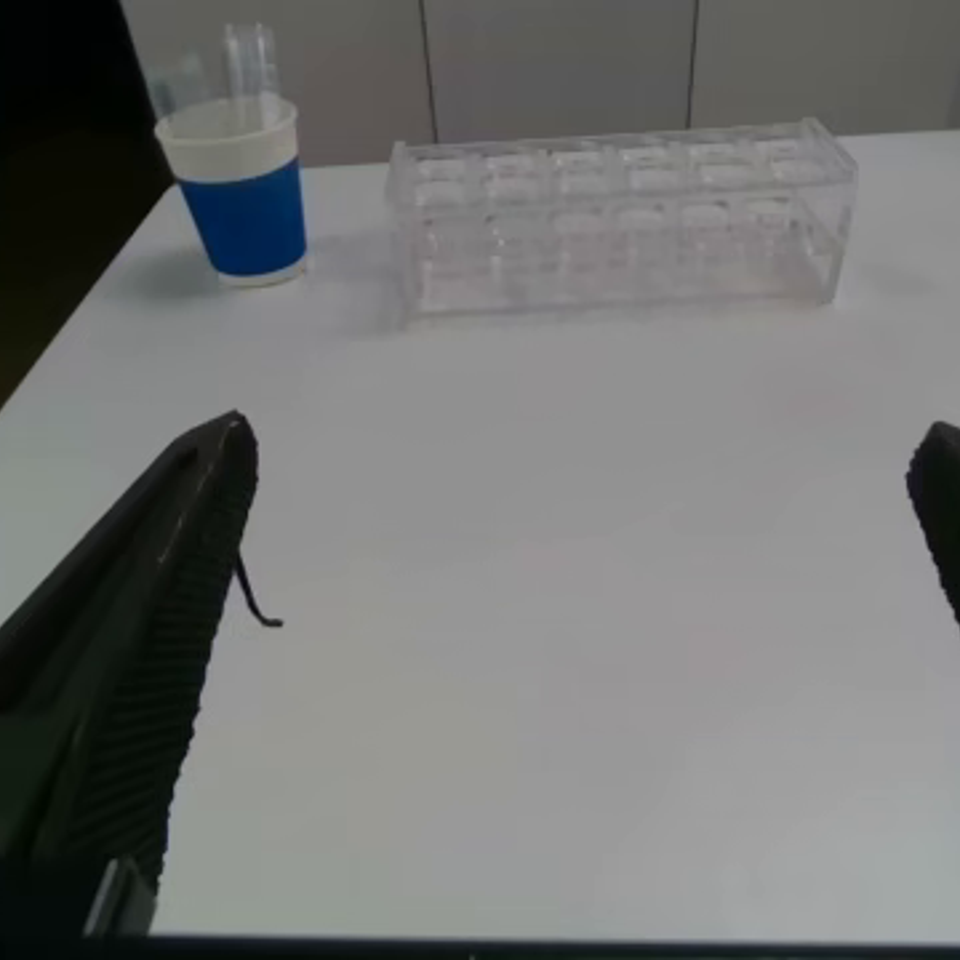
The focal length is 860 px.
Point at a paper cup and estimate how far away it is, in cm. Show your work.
Location: (230, 142)
Edges: (223, 99), (239, 282)
Size in pixels = sqrt((239 - 223)^2 + (282 - 99)^2) = 184 px
Real size ≈ 10.2 cm
Depth = focal length * real size / size in pixels = 860 * 10.2 / 184 = 47.7 cm
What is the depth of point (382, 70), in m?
1.272
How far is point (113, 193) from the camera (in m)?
2.584
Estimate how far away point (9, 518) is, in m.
0.372
